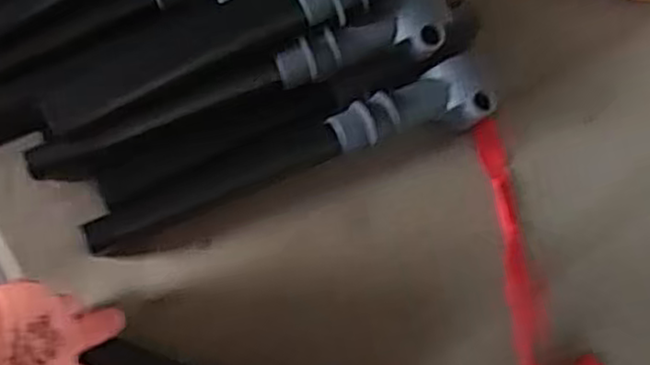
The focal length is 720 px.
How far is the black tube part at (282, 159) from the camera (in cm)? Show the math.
Edge pixels: (93, 253), (484, 83)
Actual size ≈ 37.6 cm
Size in pixels = √((484 - 93)² + (253 - 83)²) = 426 px
Depth = focal length · actual size / size in pixels = 720 · 37.6 / 426 = 63.5 cm
